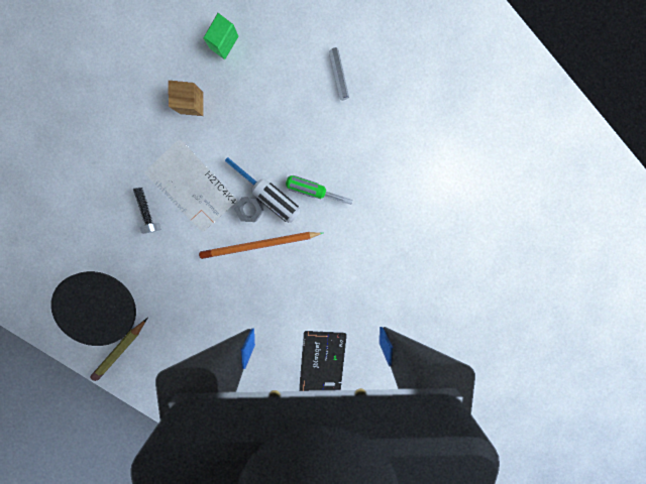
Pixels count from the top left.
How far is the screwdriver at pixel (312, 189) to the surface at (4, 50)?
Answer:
about 0.325 meters
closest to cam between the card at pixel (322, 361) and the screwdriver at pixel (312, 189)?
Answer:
the screwdriver
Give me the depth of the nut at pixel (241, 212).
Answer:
about 0.286 meters
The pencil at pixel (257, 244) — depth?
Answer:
about 0.295 meters
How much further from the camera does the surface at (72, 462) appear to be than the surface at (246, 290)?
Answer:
about 0.124 meters
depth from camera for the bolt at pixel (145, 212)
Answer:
about 0.279 meters
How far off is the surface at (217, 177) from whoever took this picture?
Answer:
about 0.288 meters
